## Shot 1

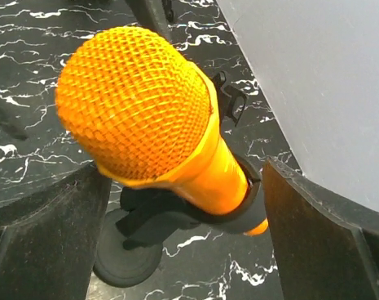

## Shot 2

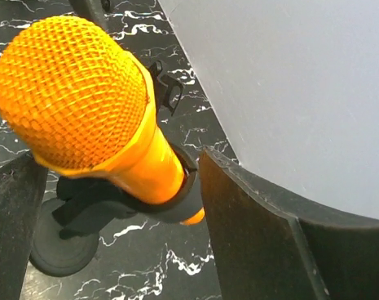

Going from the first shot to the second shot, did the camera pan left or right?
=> Right
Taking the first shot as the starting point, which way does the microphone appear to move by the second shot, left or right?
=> Left
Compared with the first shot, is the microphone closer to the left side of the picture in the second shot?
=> Yes
